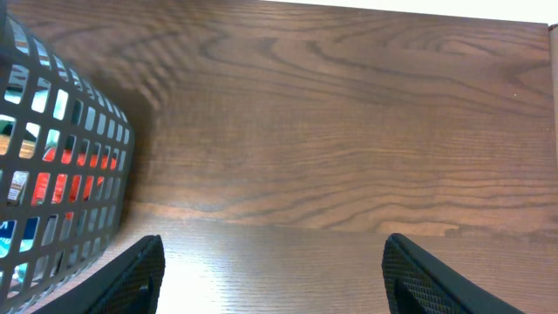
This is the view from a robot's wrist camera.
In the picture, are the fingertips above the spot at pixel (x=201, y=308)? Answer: yes
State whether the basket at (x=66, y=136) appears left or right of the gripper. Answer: left
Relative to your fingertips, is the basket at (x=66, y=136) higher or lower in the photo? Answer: higher
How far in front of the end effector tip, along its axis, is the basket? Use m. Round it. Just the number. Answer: 0.17
